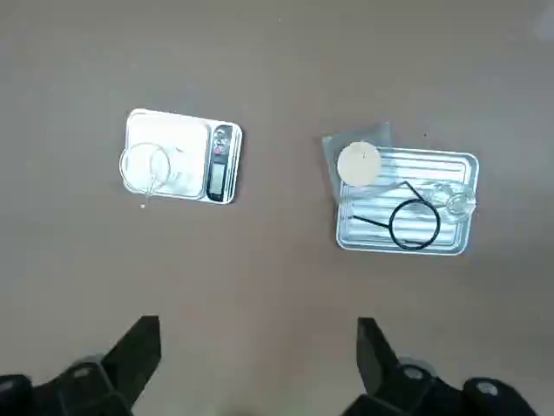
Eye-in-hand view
distance from camera to point x=415, y=344? Answer in centimeters.
Answer: 69
Camera-to-point x=435, y=76 range? Answer in centimeters.
Answer: 62
Give me the range from the camera to point x=410, y=85. Answer in centimeters.
Answer: 62
